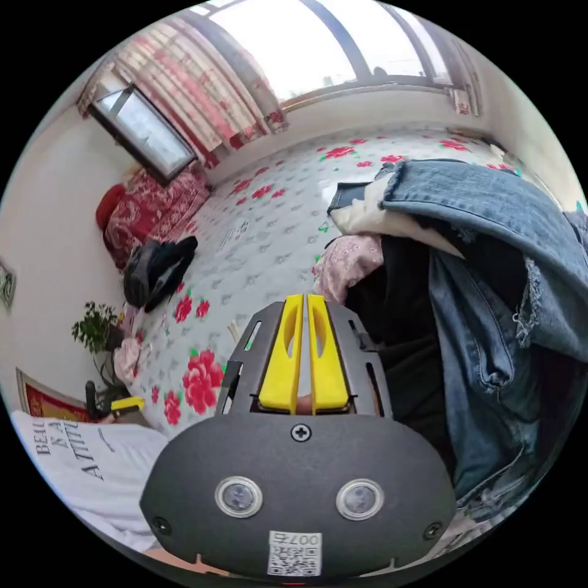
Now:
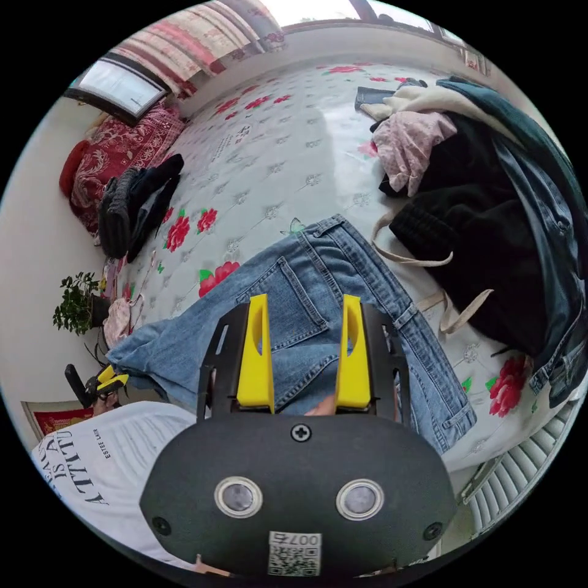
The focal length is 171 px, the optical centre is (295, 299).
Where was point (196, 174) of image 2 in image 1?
[205, 259]
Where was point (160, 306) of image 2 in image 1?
[162, 361]
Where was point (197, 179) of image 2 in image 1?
[204, 265]
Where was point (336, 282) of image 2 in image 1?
hidden
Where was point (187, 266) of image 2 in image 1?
[184, 340]
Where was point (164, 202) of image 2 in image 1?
[178, 276]
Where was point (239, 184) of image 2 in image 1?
[227, 286]
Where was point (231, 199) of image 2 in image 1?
[220, 298]
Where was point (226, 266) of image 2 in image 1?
[207, 353]
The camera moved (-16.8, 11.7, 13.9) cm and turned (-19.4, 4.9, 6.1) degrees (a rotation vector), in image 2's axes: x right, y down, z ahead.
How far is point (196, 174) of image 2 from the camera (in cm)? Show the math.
Match in image 1: (205, 259)
Lens distortion: too large to triangulate
Depth by eye ≈ 55.9 cm
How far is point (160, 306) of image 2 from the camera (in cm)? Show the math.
Match in image 1: (162, 361)
Lens distortion: too large to triangulate
Depth by eye ≈ 51.0 cm
